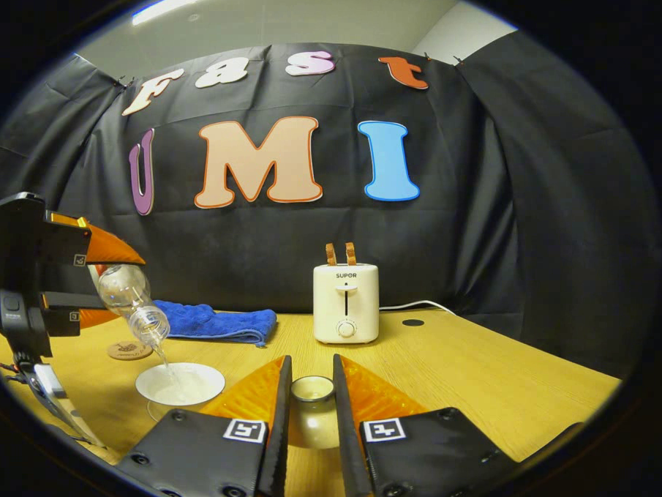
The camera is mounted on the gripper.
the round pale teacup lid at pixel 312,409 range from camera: 3.7 inches
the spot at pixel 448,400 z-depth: 7.9 inches
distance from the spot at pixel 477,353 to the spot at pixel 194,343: 21.4 inches
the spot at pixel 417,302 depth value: 26.7 inches
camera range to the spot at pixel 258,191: 25.2 inches
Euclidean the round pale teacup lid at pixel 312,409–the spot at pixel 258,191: 25.5 inches
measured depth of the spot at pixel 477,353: 12.5 inches
